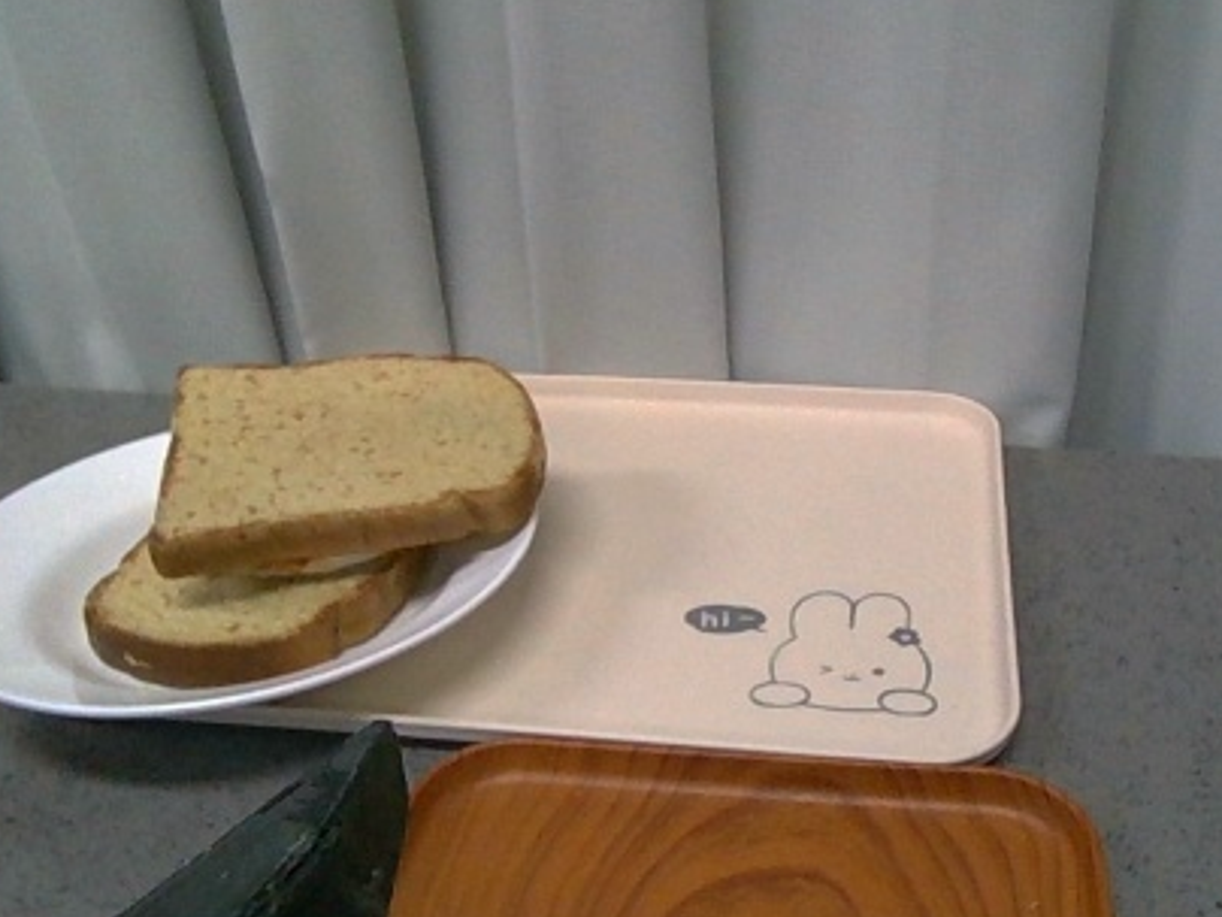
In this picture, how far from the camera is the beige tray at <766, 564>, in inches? The photo places the beige tray at <766, 564> at a depth of 20.7 inches.
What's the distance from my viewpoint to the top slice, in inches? The top slice is at a depth of 18.1 inches.
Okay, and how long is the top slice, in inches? The maximum extent of the top slice is roughly 5.4 inches.
